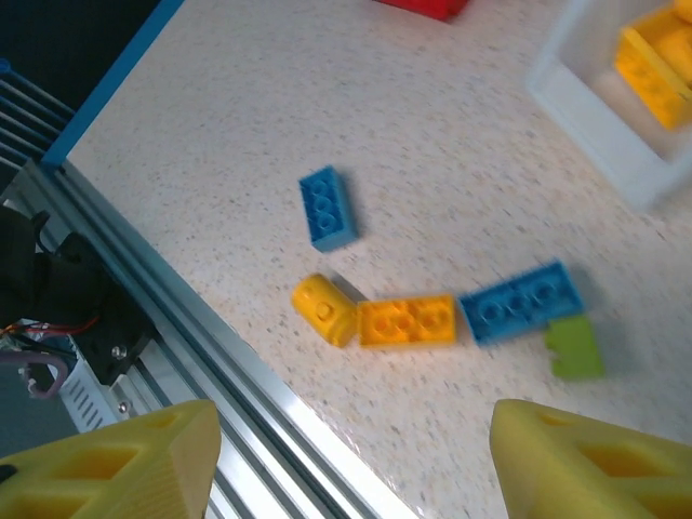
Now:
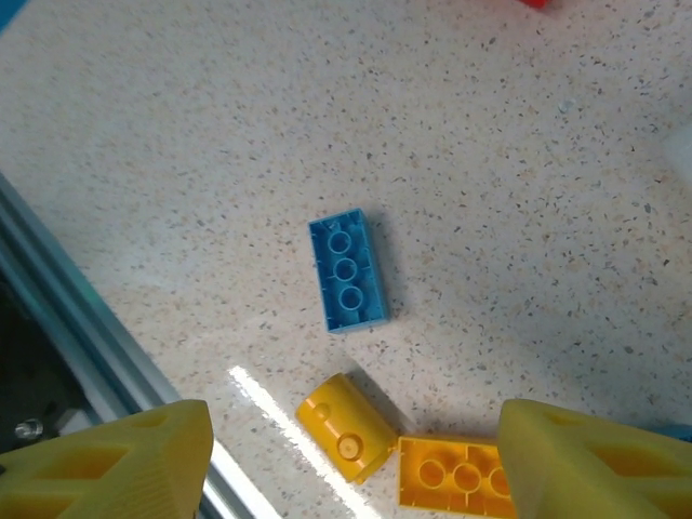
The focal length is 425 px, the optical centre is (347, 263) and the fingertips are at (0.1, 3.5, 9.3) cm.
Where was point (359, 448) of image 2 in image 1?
[330, 310]
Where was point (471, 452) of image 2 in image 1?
[408, 306]
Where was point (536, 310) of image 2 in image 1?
[456, 214]
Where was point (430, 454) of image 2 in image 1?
[381, 311]
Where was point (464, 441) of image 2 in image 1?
[403, 299]
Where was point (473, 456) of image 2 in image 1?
[409, 308]
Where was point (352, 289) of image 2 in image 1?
[327, 216]
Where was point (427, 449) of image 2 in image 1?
[378, 308]
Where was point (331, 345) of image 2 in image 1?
[319, 262]
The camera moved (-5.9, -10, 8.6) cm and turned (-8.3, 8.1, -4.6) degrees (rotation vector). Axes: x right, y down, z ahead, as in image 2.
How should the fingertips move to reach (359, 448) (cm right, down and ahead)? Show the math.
Same point in image 1: (330, 310)
Lens distortion: small
With the camera's turn undone = (330, 310) rotated by (8.3, -8.1, 4.6) degrees = (268, 244)
Shift in y = 244 - 448 = -204 px
Pixels from centre = 244 - 263 = -19 px
Depth = (focal length * move down - pixels from centre * move ahead) / shift = (425 * (-10) - (-19) * 8.6) / (-204) = (-4250 - (-163.4)) / (-204) = -4086.6 / (-204) = 20.0 cm
Right of the camera = (x - centre x) * depth / focal length = (359 - 347) * 20.0 / 425 = 0.6 cm
Down from the camera = (y - centre y) * depth / focal length = (448 - 263) * 20.0 / 425 = 8.7 cm
Offset = (right, down, depth) - fingertips = (0.6, 8.7, 20.0) - (0.1, 3.5, 9.3) = (0.5, 5.2, 10.7) cm
Would the fingertips close on that exact spot? no
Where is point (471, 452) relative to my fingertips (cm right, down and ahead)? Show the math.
Same point in image 1: (408, 306)
Lens distortion: small
With the camera's turn undone = (408, 306) rotated by (8.3, -8.1, 4.6) degrees = (346, 246)
Shift in y = 246 - 452 = -206 px
Pixels from centre = 246 - 263 = -17 px
Depth = (focal length * move down - pixels from centre * move ahead) / shift = (425 * (-10) - (-17) * 8.6) / (-206) = (-4250 - (-146.2)) / (-206) = -4103.8 / (-206) = 19.9 cm
Right of the camera = (x - centre x) * depth / focal length = (471 - 347) * 19.9 / 425 = 5.8 cm
Down from the camera = (y - centre y) * depth / focal length = (452 - 263) * 19.9 / 425 = 8.8 cm
Offset = (right, down, depth) - fingertips = (5.8, 8.8, 19.9) - (0.1, 3.5, 9.3) = (5.7, 5.3, 10.6) cm
Would the fingertips close on that exact spot? no
